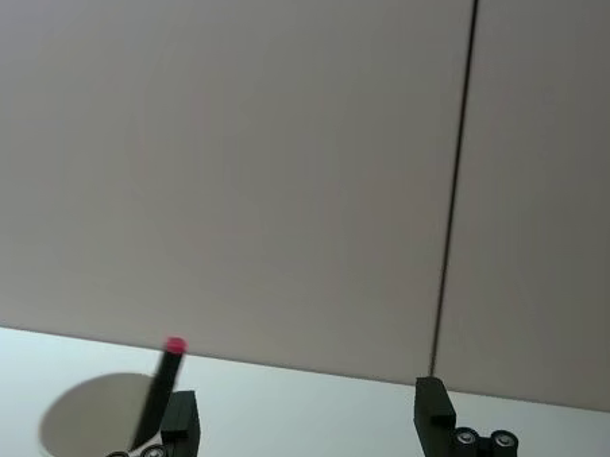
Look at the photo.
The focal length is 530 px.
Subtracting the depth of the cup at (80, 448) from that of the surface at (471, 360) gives 6.7 in.
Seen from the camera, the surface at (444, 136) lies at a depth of 17.9 in.
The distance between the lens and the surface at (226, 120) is 19.4 in.
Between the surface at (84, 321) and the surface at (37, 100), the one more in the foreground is the surface at (37, 100).
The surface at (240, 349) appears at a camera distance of 23.2 in.
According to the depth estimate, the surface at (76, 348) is 21.9 in from the camera.
